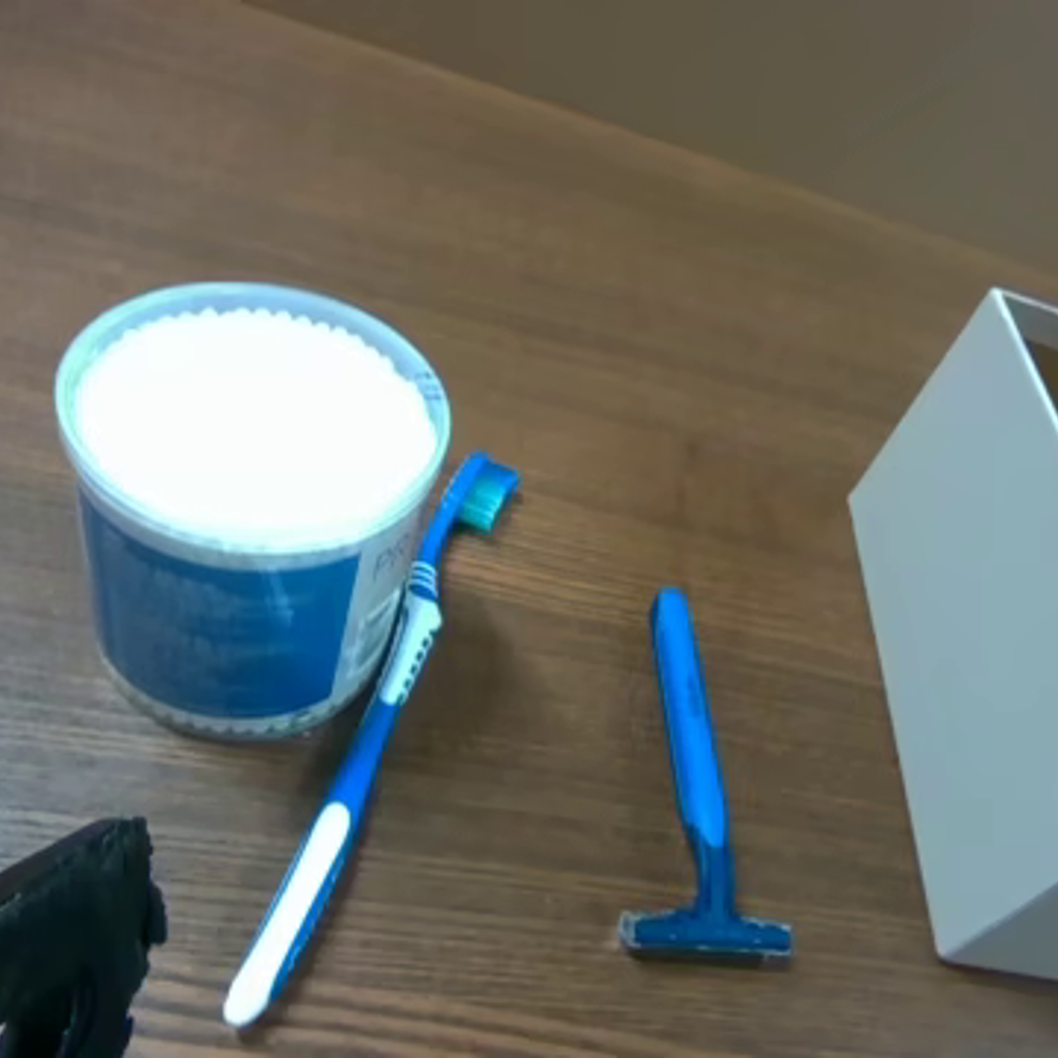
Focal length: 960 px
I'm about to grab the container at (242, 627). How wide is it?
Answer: Close to 0.066 m.
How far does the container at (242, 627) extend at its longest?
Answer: 0.107 m or so.
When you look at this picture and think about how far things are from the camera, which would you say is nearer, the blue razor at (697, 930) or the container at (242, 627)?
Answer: The closer one is the container.
